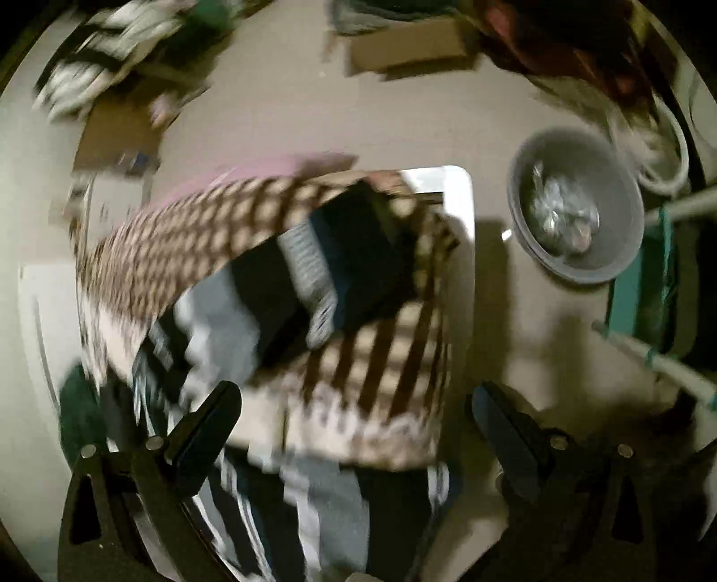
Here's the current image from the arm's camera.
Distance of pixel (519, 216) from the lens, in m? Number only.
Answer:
0.309
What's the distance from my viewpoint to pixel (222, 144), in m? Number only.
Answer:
0.708
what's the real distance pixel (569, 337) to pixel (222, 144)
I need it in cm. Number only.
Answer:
103.5
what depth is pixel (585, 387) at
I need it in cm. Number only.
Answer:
33.8
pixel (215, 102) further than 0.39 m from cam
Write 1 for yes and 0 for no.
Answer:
1
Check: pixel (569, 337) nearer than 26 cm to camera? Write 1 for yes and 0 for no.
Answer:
0
